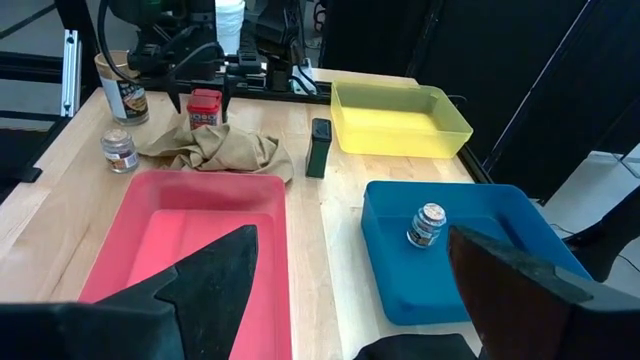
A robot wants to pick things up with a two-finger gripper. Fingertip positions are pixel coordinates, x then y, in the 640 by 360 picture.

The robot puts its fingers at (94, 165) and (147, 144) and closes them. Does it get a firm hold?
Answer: Yes

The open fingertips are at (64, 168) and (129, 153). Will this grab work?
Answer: No

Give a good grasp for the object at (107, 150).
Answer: [[97, 158], [142, 148]]

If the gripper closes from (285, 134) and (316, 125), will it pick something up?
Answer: No

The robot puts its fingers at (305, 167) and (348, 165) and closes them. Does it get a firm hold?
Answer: No

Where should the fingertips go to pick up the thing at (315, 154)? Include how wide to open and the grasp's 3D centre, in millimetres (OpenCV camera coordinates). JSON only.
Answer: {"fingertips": [[303, 141], [334, 145]], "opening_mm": 50, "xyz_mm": [-4, -62, 525]}

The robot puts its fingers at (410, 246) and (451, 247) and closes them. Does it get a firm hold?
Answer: No

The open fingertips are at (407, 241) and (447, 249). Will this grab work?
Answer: No

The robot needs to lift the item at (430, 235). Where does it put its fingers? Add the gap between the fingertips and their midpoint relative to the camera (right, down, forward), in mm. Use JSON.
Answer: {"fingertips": [[405, 216], [445, 238]], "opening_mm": 61, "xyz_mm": [146, 64, 456]}

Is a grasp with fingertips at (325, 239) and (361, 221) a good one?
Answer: No

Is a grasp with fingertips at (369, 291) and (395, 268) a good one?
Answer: Yes

